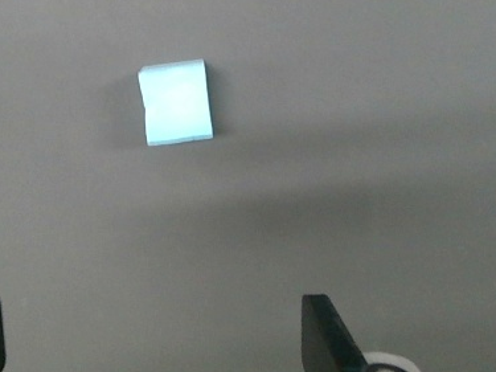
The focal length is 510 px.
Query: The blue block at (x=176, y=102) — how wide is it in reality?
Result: ~2.3 in
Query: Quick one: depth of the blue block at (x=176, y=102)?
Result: ~17.6 in
